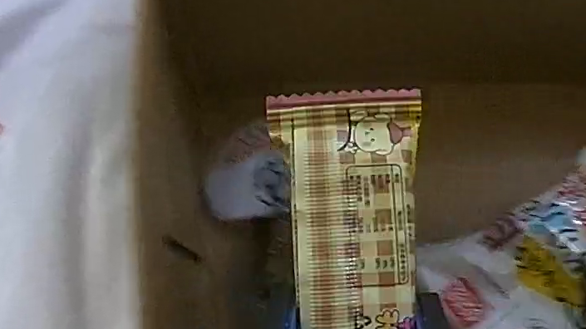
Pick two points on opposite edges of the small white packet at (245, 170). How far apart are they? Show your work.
True size ≈ 4.4 cm
Endpoints: (242, 126), (249, 220)
Size in the image = √((249 − 242)² + (220 − 126)²) = 94 px
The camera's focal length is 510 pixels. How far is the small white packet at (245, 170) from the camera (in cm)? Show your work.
Depth = focal length × true size ÷ size in the image = 510 × 4.4 ÷ 94 = 23.9 cm
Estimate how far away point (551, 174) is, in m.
0.256
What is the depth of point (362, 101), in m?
0.123
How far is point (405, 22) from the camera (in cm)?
19.8
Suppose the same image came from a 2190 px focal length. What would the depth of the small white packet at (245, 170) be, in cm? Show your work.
Depth = focal length × true size ÷ size in the image = 2190 × 4.4 ÷ 94 = 102.5 cm
